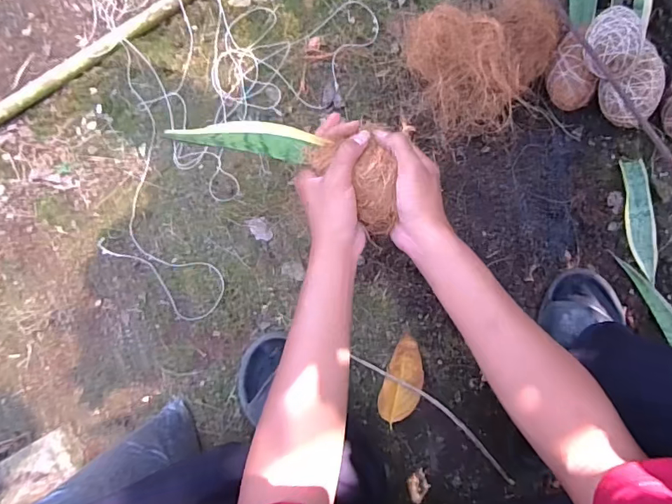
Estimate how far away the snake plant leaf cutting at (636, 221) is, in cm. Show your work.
Endpoints: (639, 158), (652, 284)
Real size: about 16.9 cm
Apparent size = sqrt((652 - 639)^2 + (284 - 158)^2) = 127 px
Focal length: about 460 px
Depth = focal length * real size / apparent size = 460 * 16.9 / 127 = 61.2 cm
